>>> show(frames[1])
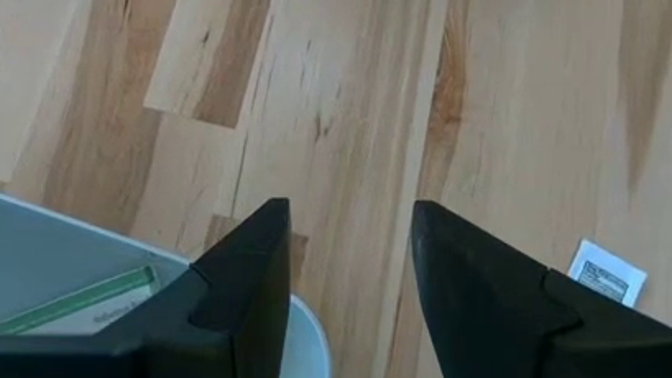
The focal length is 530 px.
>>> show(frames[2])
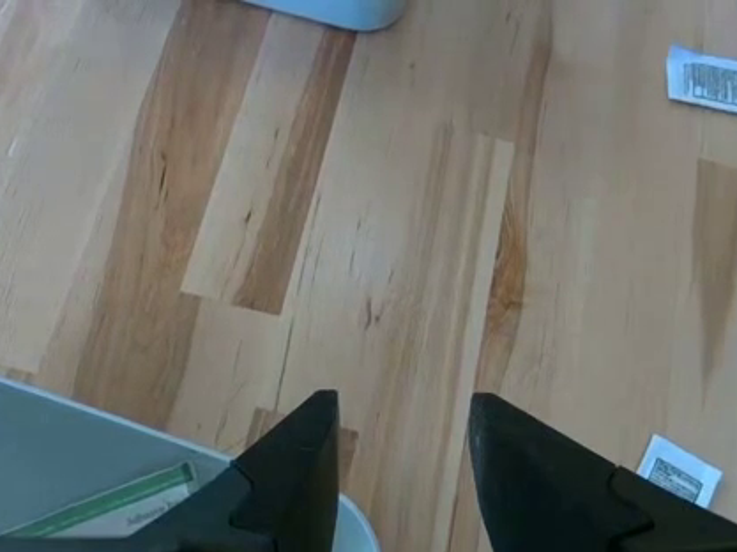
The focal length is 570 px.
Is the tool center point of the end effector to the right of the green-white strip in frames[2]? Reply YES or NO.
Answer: YES.
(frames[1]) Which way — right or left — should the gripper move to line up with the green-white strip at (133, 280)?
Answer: Left.
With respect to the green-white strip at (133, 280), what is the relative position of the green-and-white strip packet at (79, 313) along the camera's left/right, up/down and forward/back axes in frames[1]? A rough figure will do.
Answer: 2 centimeters left, then 1 centimeter down, then 0 centimeters back.
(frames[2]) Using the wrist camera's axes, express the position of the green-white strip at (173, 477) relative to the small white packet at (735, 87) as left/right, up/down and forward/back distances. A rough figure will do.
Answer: 27 centimeters left, then 18 centimeters down, then 8 centimeters back.
